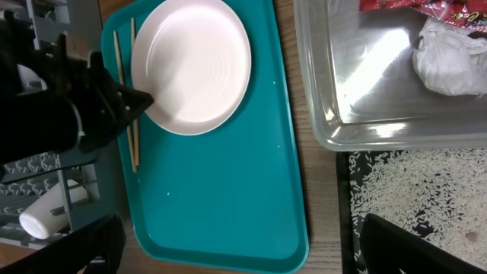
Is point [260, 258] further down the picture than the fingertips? yes
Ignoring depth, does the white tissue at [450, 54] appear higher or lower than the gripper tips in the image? higher
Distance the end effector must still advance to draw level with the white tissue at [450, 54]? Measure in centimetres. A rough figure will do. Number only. 14
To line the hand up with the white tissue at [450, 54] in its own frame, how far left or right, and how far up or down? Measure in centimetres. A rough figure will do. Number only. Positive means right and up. [17, 5]
